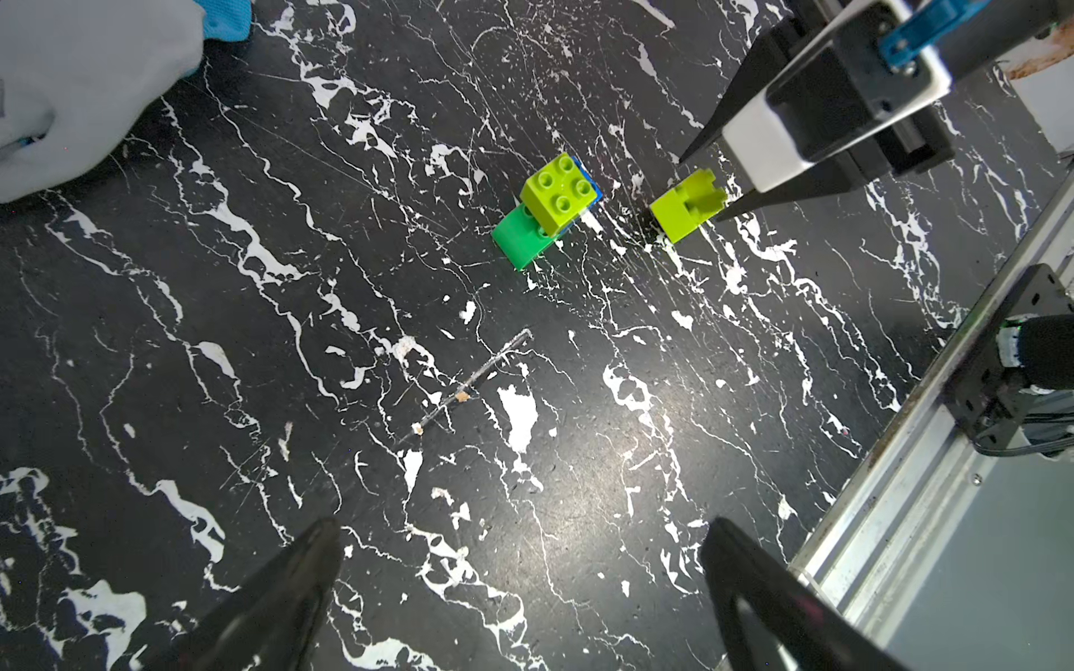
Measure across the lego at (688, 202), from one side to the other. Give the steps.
Real span ~ 3.1 cm
Opposite edges: (676, 185), (703, 222)
Apparent span = sqrt((703 - 676)**2 + (222 - 185)**2) = 46 px
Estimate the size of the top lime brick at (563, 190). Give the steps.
Real span ~ 3.6 cm
Opposite edges: (533, 214), (584, 175)
Apparent span = sqrt((584 - 533)**2 + (214 - 175)**2) = 64 px
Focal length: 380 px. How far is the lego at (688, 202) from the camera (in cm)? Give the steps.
Distance from the camera = focal length * real span / apparent span = 380 * 3.1 / 46 = 25.6 cm
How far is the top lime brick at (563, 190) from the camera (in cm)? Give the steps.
Distance from the camera = focal length * real span / apparent span = 380 * 3.6 / 64 = 21.4 cm
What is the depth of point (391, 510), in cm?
23.0
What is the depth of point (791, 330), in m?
0.310
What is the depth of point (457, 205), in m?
0.261
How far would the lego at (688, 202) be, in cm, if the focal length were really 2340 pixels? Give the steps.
Distance from the camera = focal length * real span / apparent span = 2340 * 3.1 / 46 = 157.7 cm
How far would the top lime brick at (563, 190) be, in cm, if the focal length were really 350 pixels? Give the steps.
Distance from the camera = focal length * real span / apparent span = 350 * 3.6 / 64 = 19.7 cm
